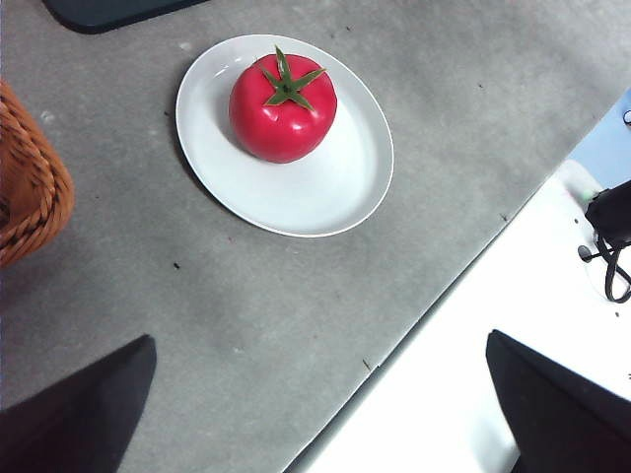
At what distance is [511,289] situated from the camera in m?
0.427

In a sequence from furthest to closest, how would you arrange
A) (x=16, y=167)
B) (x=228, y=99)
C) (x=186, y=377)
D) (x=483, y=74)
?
1. (x=483, y=74)
2. (x=228, y=99)
3. (x=186, y=377)
4. (x=16, y=167)

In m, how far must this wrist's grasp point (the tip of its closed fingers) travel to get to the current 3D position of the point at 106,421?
0.055

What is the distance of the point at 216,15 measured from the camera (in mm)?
399

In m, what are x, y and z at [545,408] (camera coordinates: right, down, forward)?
(0.046, 0.036, 0.093)

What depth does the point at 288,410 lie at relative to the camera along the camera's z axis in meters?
0.311

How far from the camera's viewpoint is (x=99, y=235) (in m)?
0.300

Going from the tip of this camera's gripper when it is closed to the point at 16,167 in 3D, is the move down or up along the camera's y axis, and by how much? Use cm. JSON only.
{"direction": "up", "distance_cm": 6.9}

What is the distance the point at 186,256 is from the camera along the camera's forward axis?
31.8 centimetres

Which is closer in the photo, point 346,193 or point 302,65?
point 302,65

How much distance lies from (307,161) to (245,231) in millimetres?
86

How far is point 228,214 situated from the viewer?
1.118 feet

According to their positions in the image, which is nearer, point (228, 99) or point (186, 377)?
point (186, 377)

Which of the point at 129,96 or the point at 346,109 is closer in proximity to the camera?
the point at 129,96

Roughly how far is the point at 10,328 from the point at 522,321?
401 millimetres

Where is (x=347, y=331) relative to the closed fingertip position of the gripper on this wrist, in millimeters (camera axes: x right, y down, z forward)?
(18, 44, 224)

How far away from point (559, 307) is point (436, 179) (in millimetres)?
175

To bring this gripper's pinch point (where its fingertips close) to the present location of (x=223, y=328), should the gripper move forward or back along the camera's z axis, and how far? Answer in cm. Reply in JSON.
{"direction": "forward", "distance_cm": 18.8}

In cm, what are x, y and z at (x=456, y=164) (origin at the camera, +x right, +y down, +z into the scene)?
(13.6, -7.4, 45.5)

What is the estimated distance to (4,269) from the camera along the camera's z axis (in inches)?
10.72

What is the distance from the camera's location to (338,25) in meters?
0.455

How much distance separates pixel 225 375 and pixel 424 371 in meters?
0.160

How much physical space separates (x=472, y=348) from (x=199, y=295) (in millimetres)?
234

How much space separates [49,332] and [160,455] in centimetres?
10.0

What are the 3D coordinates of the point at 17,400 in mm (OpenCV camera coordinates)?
(-173, 93, 254)

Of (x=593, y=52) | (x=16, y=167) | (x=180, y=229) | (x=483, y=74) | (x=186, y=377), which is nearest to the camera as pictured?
(x=16, y=167)

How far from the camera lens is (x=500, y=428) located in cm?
37.1
